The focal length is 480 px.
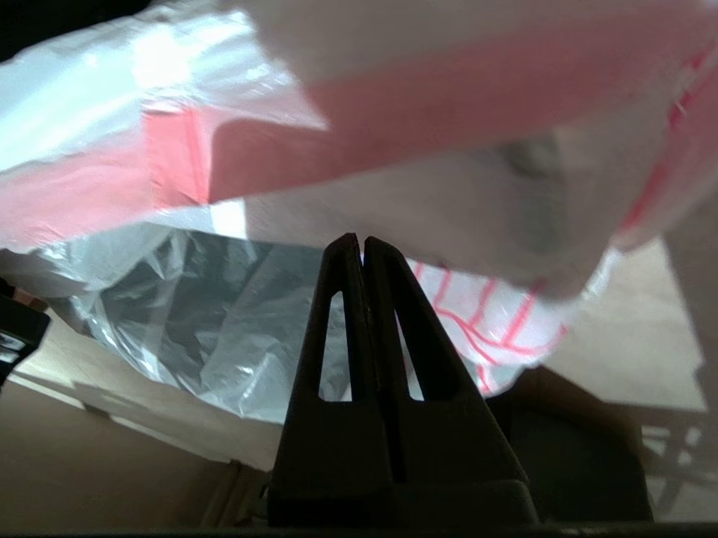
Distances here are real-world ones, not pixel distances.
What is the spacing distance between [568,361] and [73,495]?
107.3cm

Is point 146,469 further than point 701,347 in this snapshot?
Yes

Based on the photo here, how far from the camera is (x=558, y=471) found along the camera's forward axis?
560 millimetres

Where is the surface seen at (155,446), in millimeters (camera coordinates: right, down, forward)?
(-497, 433, 1136)

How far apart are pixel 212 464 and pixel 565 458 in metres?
0.85

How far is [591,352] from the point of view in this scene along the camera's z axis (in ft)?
1.87

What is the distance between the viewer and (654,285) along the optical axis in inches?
19.02

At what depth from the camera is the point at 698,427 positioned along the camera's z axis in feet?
2.00

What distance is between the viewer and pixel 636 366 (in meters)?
0.57

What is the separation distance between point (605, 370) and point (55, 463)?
1.15 m

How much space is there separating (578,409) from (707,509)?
11.03 inches

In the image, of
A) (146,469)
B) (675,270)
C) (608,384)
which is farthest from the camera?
(146,469)

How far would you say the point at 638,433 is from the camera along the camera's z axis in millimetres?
651

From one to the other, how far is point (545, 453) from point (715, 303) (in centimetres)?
24.0

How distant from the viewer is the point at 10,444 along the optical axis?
106.6 cm

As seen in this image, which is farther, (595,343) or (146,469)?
(146,469)

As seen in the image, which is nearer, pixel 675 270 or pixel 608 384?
pixel 675 270

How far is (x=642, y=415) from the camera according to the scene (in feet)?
2.04

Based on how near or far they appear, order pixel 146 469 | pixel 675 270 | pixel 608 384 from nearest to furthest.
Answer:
pixel 675 270 < pixel 608 384 < pixel 146 469

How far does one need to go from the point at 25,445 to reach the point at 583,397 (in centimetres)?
118.3

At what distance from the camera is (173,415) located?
1.01 metres

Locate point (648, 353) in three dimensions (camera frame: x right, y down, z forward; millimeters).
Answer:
(316, 93, 549)

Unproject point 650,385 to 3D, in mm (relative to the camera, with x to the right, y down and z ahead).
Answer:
(338, 136, 582)
